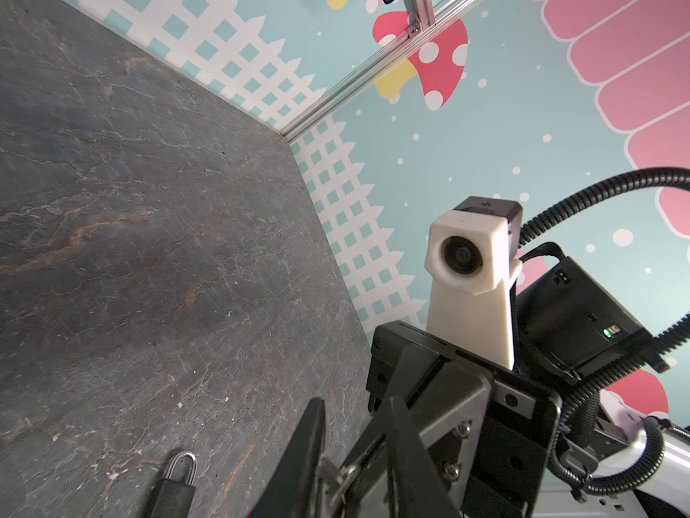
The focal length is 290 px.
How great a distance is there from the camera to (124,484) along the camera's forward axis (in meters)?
0.229

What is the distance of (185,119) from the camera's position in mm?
457

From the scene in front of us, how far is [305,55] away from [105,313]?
60.0cm

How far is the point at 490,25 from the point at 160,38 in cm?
66.6

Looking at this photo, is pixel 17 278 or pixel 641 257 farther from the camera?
pixel 641 257

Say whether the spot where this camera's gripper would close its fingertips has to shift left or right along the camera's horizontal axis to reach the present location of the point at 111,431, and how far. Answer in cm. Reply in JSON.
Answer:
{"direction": "left", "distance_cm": 18.4}

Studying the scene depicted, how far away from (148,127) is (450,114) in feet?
1.964

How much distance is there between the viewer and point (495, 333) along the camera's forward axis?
153 millimetres

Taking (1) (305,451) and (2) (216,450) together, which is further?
(2) (216,450)

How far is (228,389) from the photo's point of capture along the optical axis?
1.095ft

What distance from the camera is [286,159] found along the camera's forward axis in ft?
2.369

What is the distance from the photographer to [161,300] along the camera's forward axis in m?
0.309

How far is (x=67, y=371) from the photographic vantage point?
0.746 ft

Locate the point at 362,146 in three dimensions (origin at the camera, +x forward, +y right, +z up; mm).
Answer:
(748, 49, 277)

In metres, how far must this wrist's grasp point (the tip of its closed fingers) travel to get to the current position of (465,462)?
0.082

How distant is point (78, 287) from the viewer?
0.254 meters

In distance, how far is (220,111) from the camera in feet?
1.816

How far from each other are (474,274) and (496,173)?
591 millimetres

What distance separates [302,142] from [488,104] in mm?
481

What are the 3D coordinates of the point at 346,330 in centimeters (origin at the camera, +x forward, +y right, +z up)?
(62.9, 0.5, -14.4)

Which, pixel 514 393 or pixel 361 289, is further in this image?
pixel 361 289

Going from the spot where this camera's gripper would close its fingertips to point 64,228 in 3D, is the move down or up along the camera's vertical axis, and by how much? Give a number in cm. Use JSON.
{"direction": "up", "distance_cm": 7.3}

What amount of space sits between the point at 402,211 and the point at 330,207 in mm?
198

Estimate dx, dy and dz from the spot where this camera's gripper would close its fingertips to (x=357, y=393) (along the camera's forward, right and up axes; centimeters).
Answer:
(46.3, 2.3, -19.1)

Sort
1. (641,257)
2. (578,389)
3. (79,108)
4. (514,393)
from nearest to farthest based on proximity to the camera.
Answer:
1. (514,393)
2. (578,389)
3. (79,108)
4. (641,257)

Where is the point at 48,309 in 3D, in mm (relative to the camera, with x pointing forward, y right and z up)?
(232, -229, -36)

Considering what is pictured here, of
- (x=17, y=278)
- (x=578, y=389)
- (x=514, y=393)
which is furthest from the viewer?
(x=17, y=278)
